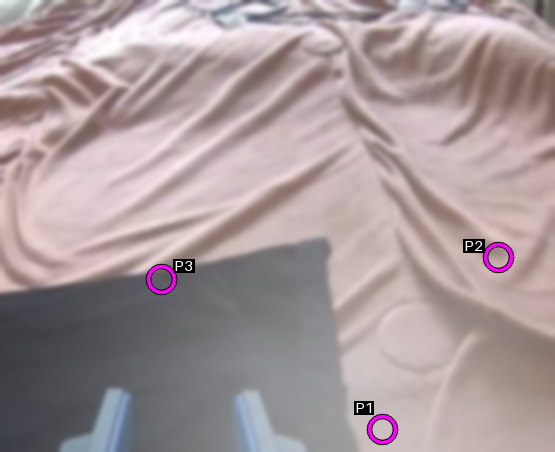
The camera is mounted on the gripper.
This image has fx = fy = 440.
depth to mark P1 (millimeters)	244
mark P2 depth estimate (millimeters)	306
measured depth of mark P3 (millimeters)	305
